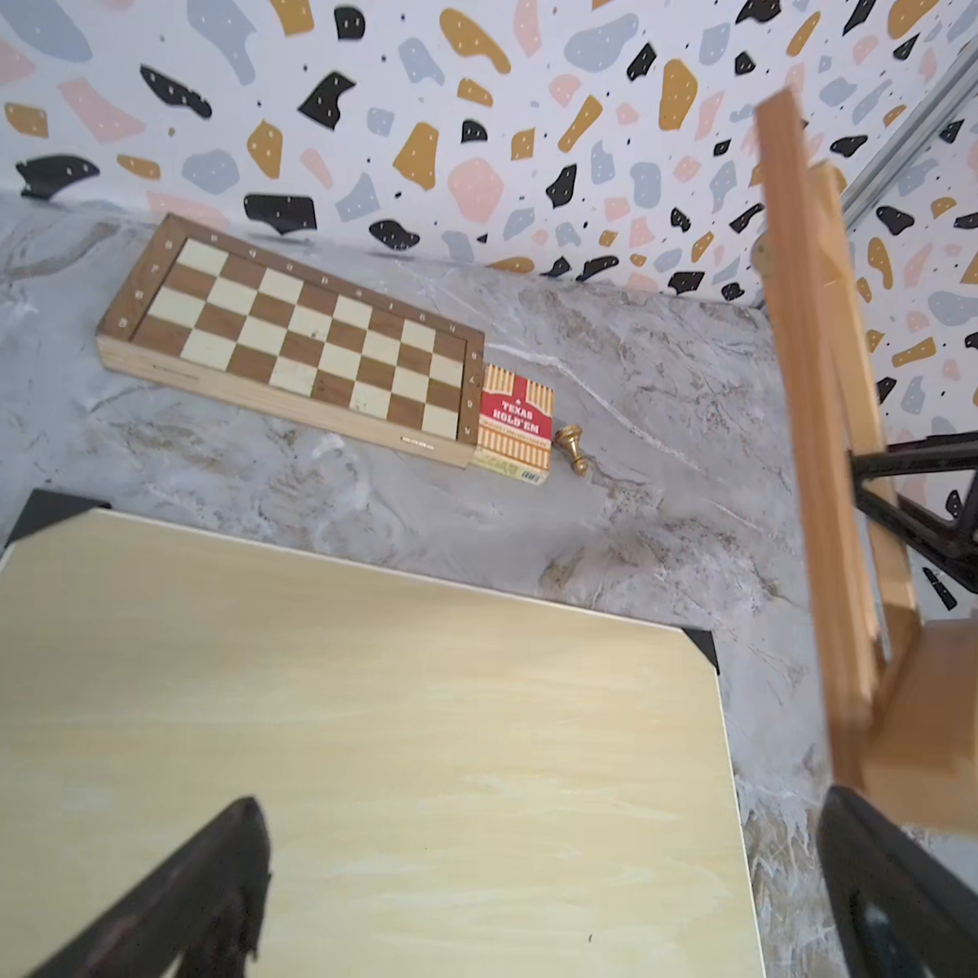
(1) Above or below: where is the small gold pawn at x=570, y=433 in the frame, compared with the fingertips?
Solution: Above.
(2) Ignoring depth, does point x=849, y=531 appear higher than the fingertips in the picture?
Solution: Yes.
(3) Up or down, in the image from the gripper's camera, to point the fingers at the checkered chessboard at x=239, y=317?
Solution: Up.
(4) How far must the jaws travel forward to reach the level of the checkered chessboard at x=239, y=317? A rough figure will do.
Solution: 0.33 m.
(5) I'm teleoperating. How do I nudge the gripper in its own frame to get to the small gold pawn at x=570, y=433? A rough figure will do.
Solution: 0.02 m right / 0.07 m down / 0.39 m forward.
